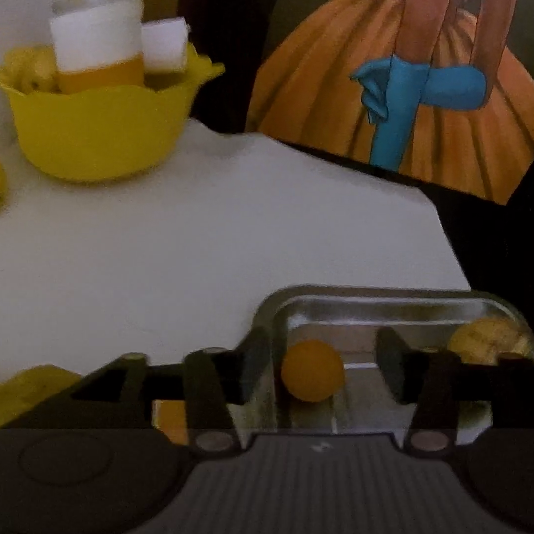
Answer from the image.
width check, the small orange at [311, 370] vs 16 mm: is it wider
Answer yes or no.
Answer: yes
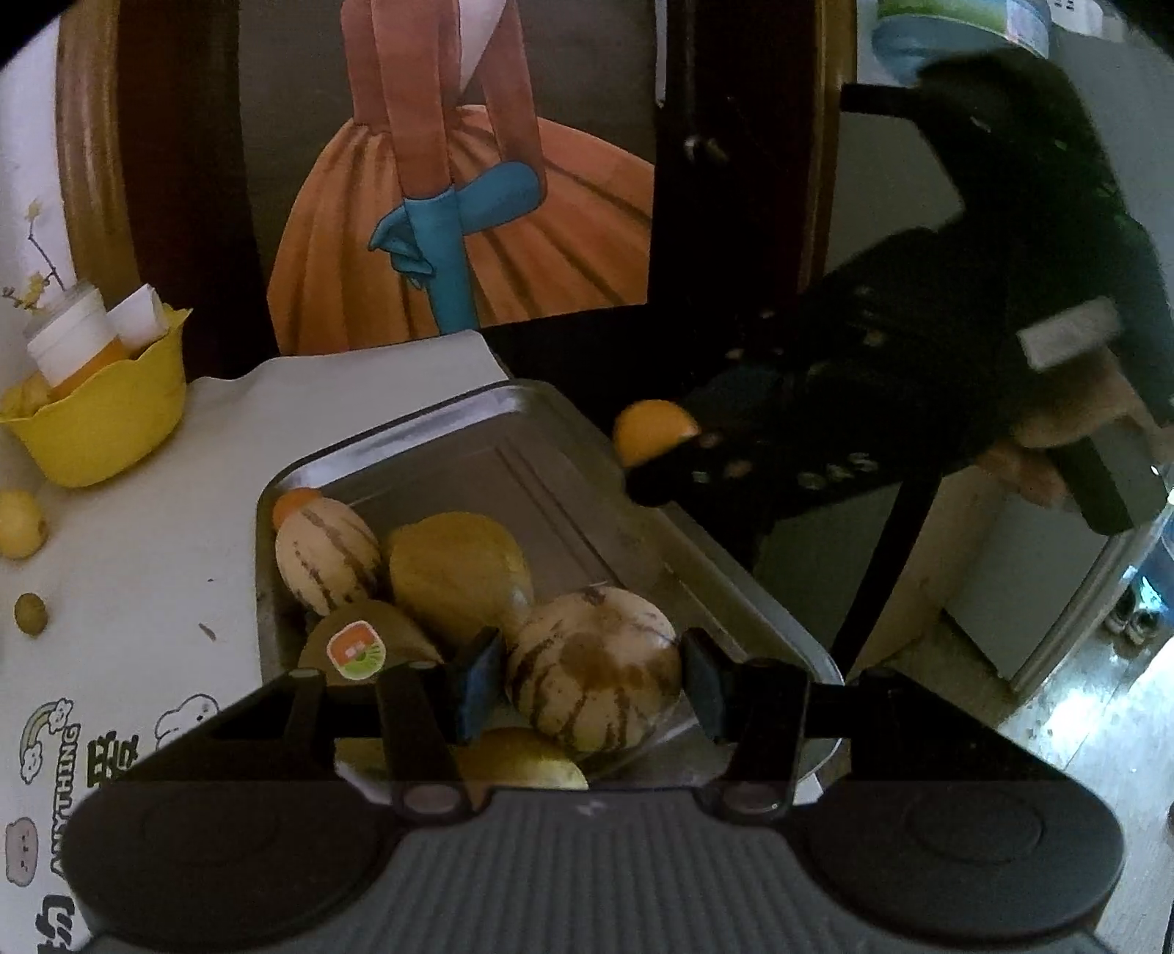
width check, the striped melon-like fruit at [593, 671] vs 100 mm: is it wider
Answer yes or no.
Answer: no
